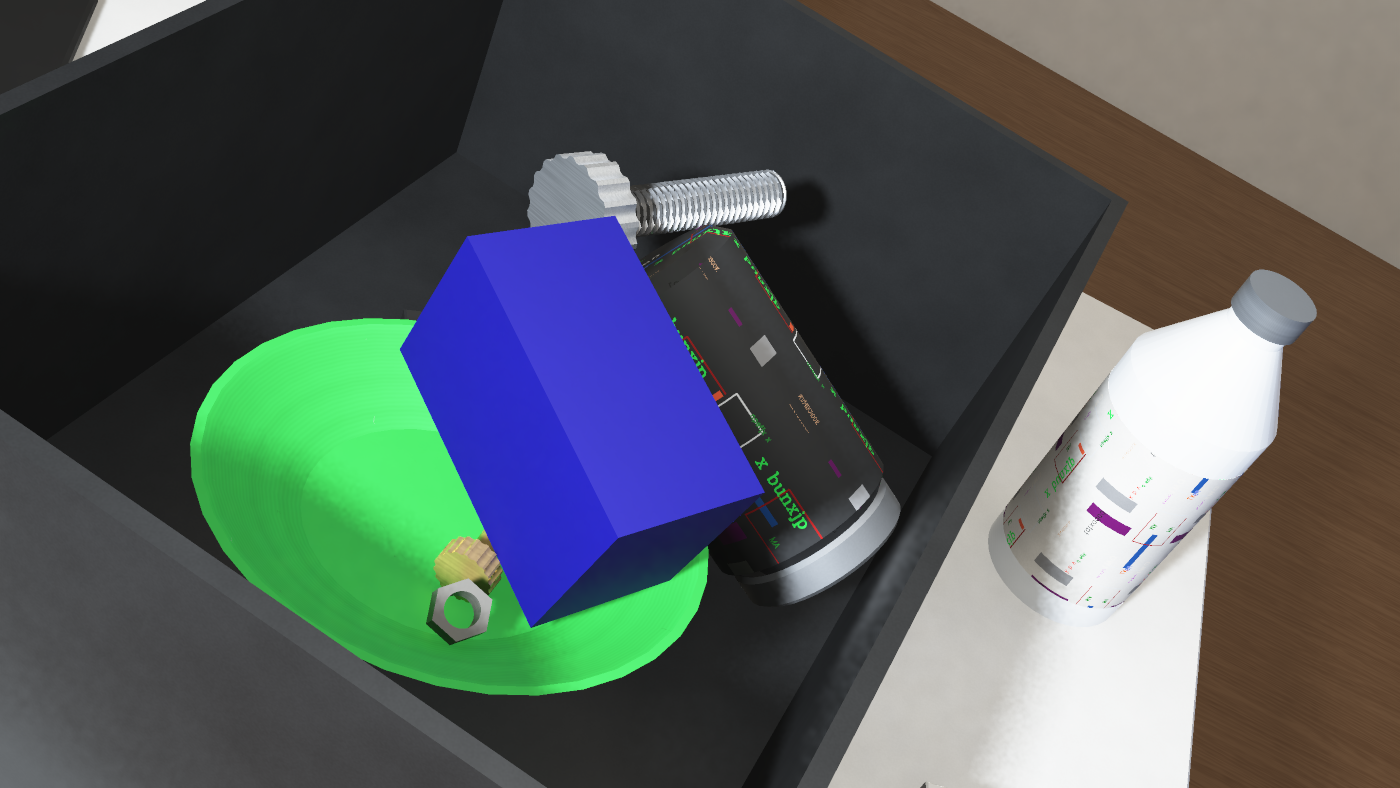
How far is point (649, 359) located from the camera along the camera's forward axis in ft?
1.408

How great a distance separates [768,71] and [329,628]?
1.173 feet

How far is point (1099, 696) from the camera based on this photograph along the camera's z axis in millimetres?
660

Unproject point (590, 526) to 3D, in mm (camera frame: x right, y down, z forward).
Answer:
(-30, 36, 400)

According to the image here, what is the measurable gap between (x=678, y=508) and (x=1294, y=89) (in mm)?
2760

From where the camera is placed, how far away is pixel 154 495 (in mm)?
553

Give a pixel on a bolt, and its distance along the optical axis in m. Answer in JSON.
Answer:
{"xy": [652, 204], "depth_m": 0.554}

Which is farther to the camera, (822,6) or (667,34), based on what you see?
(822,6)

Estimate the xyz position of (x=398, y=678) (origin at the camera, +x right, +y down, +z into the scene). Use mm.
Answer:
(-109, 103, 536)

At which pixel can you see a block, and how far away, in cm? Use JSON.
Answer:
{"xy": [575, 415], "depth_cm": 40.5}

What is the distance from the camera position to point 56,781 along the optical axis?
1.410 ft

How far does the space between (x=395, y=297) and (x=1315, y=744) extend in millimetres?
1634

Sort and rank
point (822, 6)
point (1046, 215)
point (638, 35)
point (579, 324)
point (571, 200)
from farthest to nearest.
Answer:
1. point (822, 6)
2. point (638, 35)
3. point (1046, 215)
4. point (571, 200)
5. point (579, 324)

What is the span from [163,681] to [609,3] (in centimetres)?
40.4

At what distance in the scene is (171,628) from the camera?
1.174 feet

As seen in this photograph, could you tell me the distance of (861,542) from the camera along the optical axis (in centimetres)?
56.2

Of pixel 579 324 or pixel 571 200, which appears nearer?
pixel 579 324

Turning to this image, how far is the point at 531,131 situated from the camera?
2.402 ft

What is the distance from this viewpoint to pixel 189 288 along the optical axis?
58.4 centimetres
